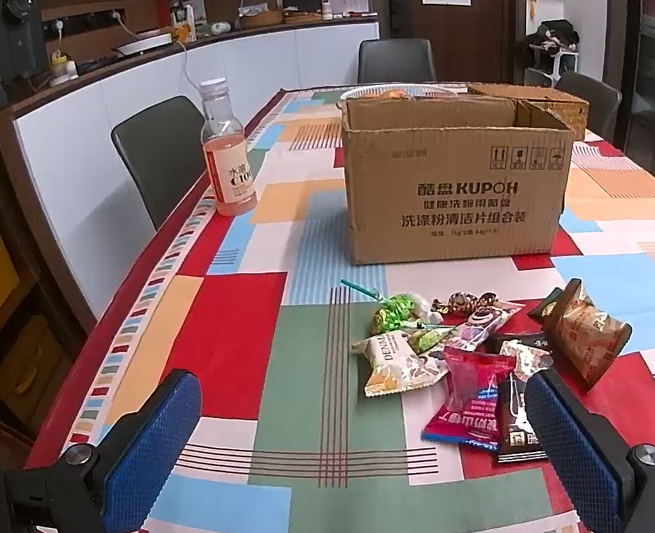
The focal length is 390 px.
closer: pixel (213, 181) or pixel (515, 172) - pixel (515, 172)
distance from pixel (545, 39) to pixel (213, 181) - 232.2 cm
closest to lens, pixel (296, 472) or pixel (227, 239) - pixel (296, 472)
pixel (515, 172) to pixel (191, 209) dist - 46.8 cm
